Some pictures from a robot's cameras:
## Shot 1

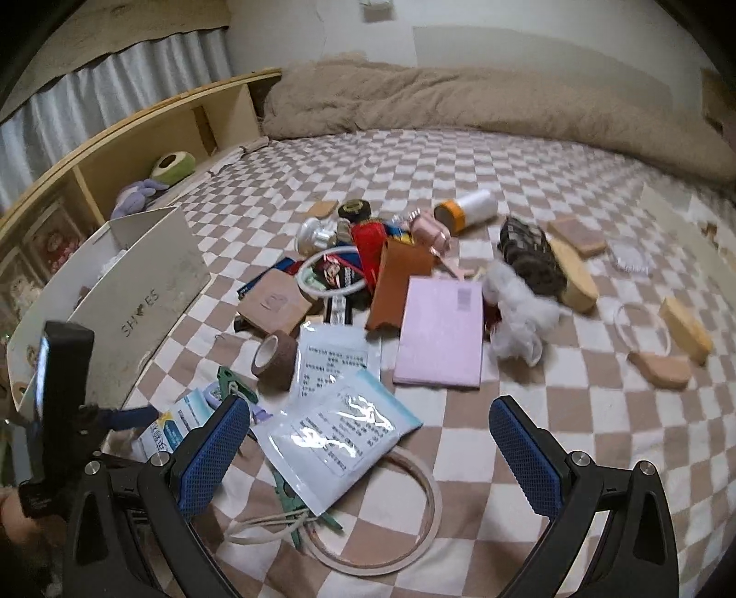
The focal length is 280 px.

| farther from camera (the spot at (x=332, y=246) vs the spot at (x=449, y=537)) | the spot at (x=332, y=246) |
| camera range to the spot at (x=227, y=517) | 14.3 cm |
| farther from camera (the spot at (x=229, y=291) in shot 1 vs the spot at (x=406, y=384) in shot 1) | the spot at (x=229, y=291) in shot 1 |
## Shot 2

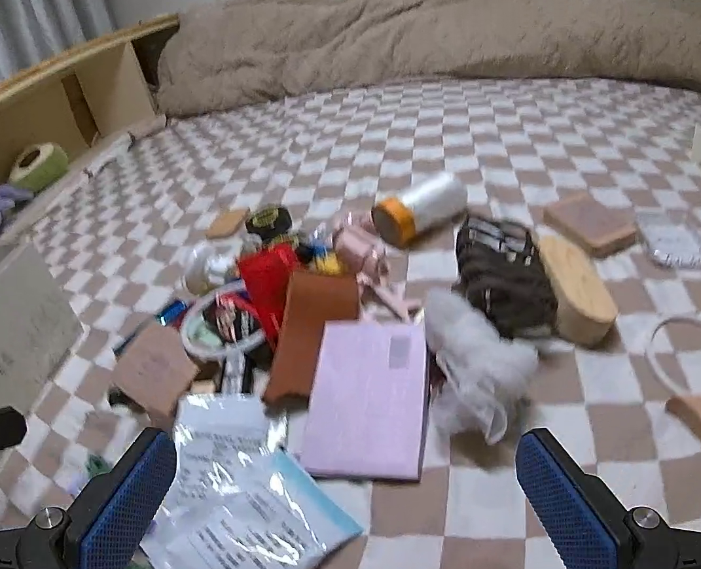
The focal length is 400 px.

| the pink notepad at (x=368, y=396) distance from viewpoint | 21.5 cm |
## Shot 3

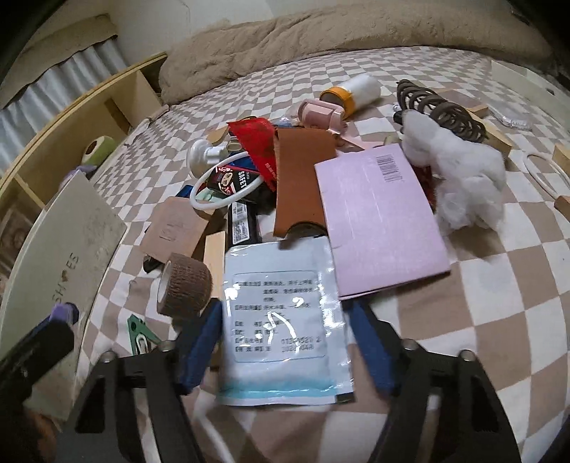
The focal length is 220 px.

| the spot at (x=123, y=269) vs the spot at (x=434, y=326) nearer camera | the spot at (x=434, y=326) |
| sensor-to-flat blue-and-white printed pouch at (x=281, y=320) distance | 10.8 cm |
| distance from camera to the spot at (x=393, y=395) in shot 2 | 21.2 cm |
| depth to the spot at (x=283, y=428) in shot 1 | 16.5 cm |
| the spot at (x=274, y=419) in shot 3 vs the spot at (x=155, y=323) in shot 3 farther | the spot at (x=155, y=323) in shot 3 |
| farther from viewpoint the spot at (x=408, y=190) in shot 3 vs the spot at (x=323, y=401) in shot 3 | the spot at (x=408, y=190) in shot 3 |
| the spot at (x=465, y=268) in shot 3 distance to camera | 9.0 cm |
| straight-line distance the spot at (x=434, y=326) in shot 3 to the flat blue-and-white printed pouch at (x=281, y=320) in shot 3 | 7.8 cm |
